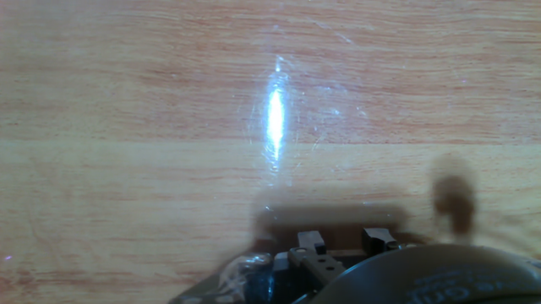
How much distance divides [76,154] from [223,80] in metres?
0.105

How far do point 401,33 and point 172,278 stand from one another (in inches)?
8.36

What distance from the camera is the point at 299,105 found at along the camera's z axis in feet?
0.802

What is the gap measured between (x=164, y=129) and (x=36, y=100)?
0.276 feet

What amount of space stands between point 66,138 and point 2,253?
0.276 feet

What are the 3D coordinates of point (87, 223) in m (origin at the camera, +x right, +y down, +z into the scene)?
(-0.120, 0.044, 0.244)

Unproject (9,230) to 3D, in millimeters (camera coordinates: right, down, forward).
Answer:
(-170, 49, 244)

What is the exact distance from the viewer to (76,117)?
0.246 m

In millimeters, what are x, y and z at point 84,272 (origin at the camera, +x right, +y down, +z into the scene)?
(-121, 74, 243)

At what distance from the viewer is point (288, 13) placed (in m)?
0.246

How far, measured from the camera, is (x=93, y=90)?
246 mm

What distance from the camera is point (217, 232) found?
24.3 cm

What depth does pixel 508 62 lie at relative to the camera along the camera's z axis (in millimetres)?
243

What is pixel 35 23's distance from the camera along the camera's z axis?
0.247 meters

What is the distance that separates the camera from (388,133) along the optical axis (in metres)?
0.244

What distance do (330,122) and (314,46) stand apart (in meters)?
0.050

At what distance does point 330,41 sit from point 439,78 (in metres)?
0.073

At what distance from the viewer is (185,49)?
246mm
